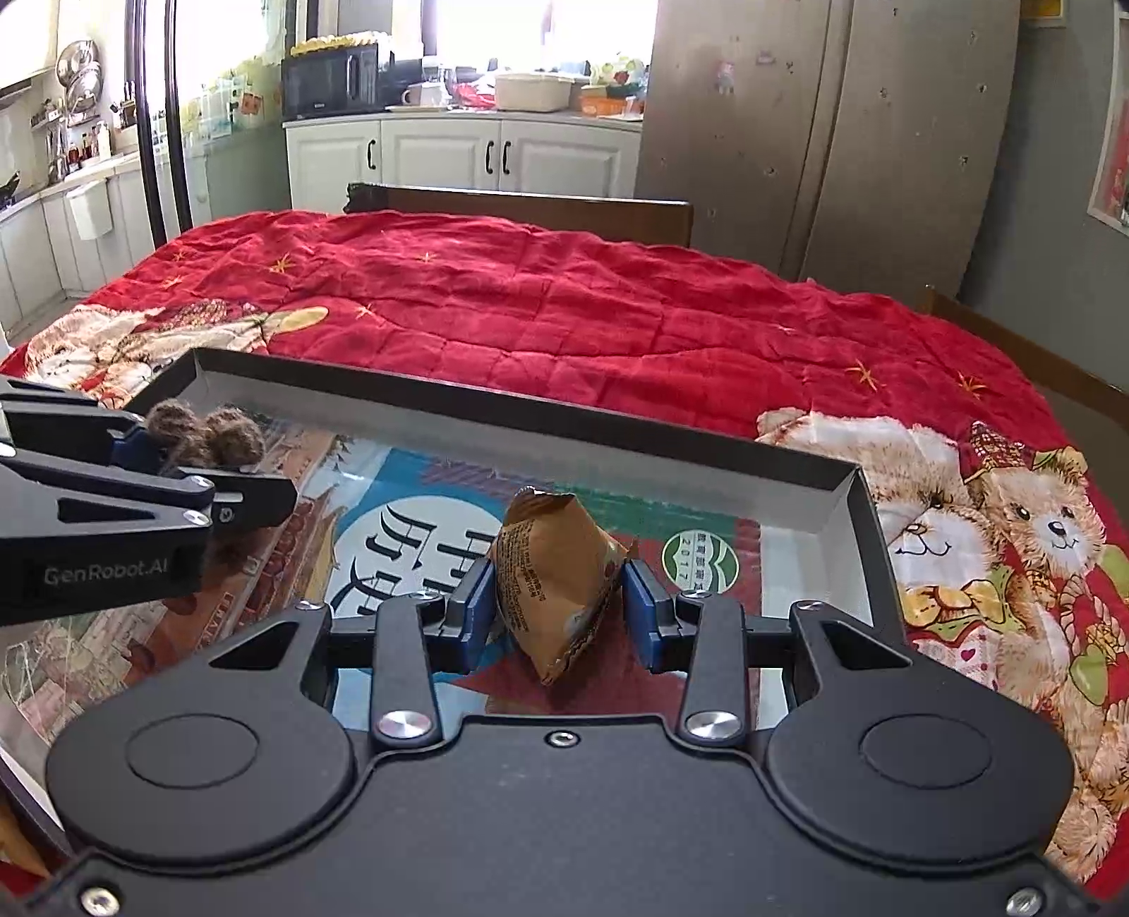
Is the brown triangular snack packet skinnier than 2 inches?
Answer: yes
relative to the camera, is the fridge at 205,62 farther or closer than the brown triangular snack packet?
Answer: farther
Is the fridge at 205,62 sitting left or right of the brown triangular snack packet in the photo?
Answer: left
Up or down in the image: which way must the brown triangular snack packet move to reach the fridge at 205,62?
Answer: up
